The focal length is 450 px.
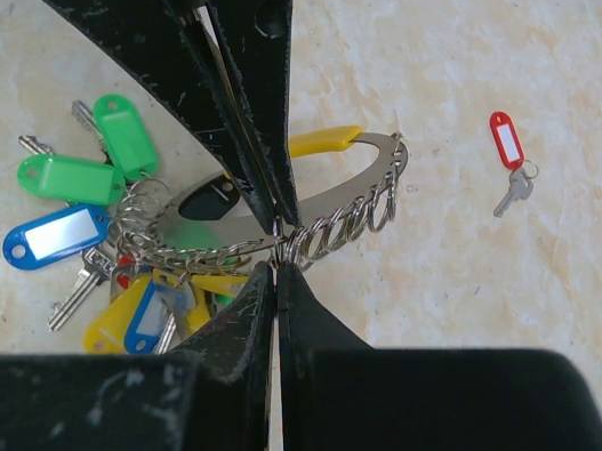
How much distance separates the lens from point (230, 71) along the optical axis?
104 millimetres

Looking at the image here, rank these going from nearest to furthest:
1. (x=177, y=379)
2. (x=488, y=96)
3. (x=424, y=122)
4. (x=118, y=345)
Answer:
1. (x=177, y=379)
2. (x=118, y=345)
3. (x=424, y=122)
4. (x=488, y=96)

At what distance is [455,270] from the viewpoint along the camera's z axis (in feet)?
1.06

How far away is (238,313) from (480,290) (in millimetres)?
277

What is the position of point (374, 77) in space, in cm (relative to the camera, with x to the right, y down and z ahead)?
(5.1, -10.4, 31.2)

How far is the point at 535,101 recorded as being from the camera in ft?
1.27

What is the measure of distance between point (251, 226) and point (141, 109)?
11.7cm

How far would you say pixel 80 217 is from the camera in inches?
8.55

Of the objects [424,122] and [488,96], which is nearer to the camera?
[424,122]

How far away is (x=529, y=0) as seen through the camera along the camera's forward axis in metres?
0.40

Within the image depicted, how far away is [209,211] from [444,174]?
18.6 centimetres

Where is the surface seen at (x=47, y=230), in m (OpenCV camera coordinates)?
(-0.122, 0.002, 0.211)

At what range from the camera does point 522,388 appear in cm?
3.3

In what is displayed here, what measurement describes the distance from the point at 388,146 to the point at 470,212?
18.2cm

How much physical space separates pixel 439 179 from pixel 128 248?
0.22 m

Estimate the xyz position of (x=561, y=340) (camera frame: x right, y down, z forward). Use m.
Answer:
(0.210, 0.093, 0.365)

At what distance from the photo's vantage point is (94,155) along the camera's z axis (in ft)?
0.75

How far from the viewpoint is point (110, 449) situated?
30 millimetres

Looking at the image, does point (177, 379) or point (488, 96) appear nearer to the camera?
point (177, 379)

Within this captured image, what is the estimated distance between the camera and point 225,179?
0.24 meters

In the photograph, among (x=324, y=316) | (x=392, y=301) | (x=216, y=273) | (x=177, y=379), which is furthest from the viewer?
(x=392, y=301)

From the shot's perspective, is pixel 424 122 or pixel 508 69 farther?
pixel 508 69

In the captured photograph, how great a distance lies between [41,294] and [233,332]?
166mm
